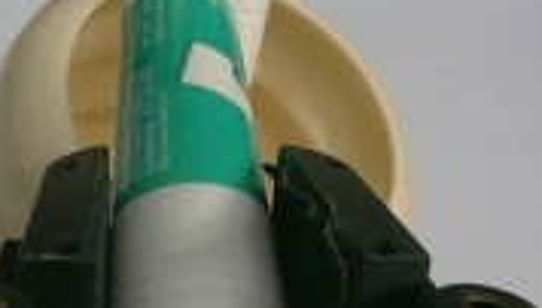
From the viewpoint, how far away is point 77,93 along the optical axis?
19.3cm

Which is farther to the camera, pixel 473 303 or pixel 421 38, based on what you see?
pixel 421 38

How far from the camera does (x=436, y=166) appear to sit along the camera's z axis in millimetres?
317

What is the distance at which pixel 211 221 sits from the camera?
0.090 metres

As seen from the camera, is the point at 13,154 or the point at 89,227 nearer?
the point at 89,227

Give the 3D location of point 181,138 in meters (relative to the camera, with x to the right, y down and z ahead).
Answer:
(-0.014, -0.002, 0.098)

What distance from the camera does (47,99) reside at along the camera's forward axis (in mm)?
126

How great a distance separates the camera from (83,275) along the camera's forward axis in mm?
72

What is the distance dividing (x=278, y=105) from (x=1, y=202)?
9.3 cm

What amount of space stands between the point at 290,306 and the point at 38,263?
1.41 inches

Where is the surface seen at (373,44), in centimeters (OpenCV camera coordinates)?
(4.7, -5.3, 33.9)

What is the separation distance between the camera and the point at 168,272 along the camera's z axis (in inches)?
3.32

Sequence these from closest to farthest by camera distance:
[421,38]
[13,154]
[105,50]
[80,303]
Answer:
1. [80,303]
2. [13,154]
3. [105,50]
4. [421,38]

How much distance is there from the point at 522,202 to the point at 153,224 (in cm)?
27.3

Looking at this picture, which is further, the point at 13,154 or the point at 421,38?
the point at 421,38

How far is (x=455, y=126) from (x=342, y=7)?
0.078m

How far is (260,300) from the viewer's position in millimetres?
86

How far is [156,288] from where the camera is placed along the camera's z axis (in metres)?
0.083

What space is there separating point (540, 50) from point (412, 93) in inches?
4.13

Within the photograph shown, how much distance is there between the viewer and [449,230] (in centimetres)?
30.0

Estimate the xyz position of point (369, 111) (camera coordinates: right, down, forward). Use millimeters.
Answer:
(23, -10, 170)

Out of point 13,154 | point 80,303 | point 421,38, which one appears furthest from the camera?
point 421,38

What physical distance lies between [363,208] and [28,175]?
2.65 inches
